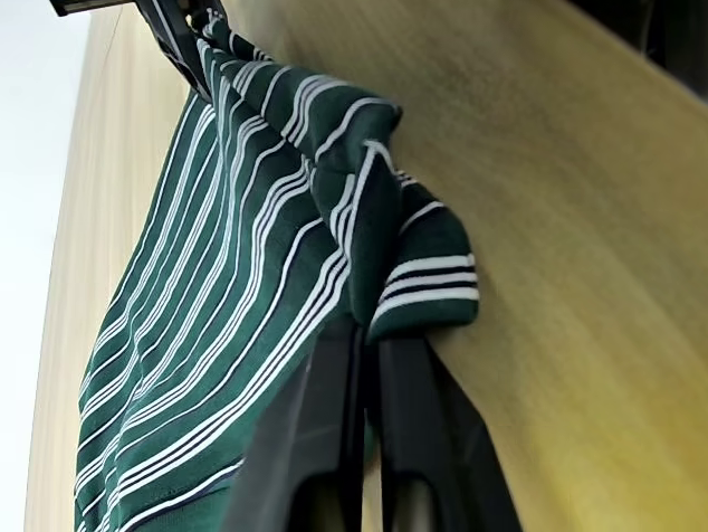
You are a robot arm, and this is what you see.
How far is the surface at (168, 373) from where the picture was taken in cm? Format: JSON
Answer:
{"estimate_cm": 18.1}
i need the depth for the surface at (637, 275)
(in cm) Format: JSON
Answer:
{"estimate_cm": 6.4}
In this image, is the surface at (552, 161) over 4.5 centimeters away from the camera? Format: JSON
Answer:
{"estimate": true}
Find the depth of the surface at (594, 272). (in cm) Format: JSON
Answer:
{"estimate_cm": 6.9}
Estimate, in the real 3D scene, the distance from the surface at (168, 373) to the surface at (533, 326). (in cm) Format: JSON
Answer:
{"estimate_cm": 18.1}
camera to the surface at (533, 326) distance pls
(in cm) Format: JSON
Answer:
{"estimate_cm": 7.4}
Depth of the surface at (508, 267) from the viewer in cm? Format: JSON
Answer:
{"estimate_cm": 8.1}
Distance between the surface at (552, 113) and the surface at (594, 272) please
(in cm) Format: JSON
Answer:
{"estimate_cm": 4.0}
